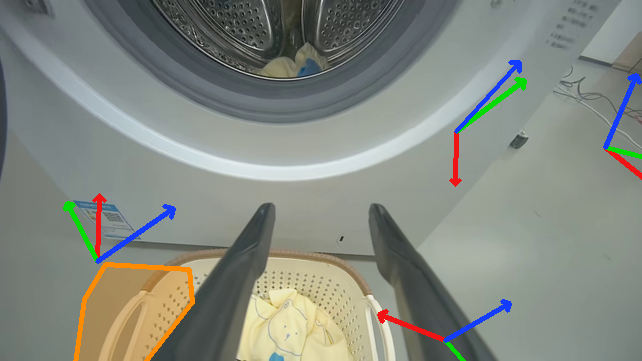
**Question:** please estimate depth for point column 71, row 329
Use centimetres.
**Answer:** 36.5

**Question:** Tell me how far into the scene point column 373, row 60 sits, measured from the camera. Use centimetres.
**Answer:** 23.9

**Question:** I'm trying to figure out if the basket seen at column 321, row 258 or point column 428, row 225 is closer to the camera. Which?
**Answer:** basket seen at column 321, row 258

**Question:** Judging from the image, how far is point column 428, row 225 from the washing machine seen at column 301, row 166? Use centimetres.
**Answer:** 25.5

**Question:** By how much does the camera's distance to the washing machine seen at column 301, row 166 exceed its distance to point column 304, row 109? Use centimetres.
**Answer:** 5.8

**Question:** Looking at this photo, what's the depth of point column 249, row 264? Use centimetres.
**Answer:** 8.4

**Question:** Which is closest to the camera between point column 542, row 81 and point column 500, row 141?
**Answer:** point column 542, row 81

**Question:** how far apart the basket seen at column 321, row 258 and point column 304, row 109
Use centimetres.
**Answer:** 21.0

